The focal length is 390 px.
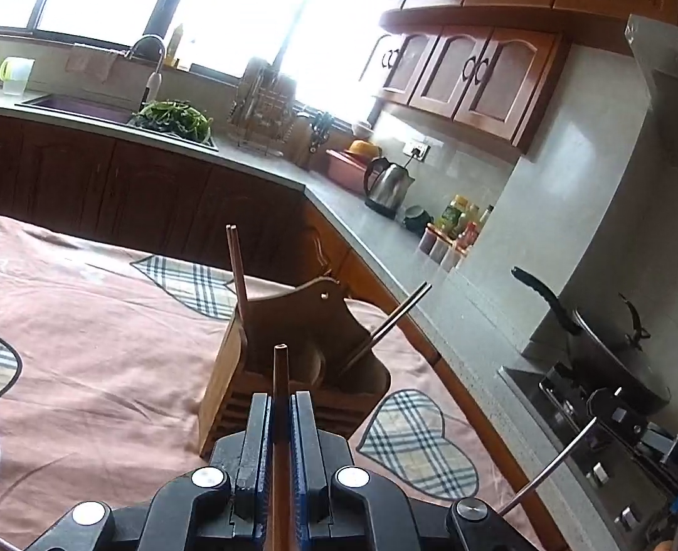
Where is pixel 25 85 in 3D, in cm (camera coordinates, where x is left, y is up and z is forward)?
(124.7, 84.6, 107.0)

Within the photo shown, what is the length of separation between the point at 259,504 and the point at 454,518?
0.04m

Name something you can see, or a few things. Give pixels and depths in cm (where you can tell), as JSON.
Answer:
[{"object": "wooden utensil holder", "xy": [296, 371]}, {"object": "pink cloth", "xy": [76, 332], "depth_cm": 36.1}, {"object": "sink", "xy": [76, 104]}, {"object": "thin metal rod", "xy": [549, 467]}, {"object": "brown wooden chopstick", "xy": [280, 496]}, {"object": "grey counter", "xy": [359, 194]}]

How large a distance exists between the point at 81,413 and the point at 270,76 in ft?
5.29

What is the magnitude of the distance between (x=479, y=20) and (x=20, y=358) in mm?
1555

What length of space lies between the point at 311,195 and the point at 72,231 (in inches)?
35.41

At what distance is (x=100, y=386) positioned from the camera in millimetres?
319

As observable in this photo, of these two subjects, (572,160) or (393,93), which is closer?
(572,160)

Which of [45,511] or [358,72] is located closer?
[45,511]

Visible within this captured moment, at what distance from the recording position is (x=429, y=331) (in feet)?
2.54

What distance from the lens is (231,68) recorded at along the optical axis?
1.75m

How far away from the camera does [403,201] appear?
5.419ft

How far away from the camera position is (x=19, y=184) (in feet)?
3.24

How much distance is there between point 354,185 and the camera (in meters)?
1.75

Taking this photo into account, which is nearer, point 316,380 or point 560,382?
point 316,380

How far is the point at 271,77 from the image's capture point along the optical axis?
154.4cm

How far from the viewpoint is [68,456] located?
23.8 centimetres

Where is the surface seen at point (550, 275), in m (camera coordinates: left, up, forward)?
(-0.547, 0.009, 0.888)
